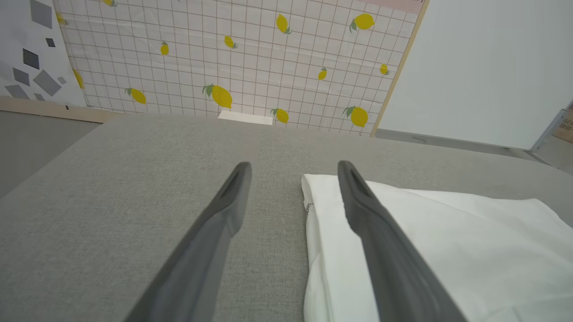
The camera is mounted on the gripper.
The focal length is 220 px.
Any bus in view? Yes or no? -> no
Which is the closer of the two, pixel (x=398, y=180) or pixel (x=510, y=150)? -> pixel (x=398, y=180)
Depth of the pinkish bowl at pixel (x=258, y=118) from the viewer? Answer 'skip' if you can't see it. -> skip
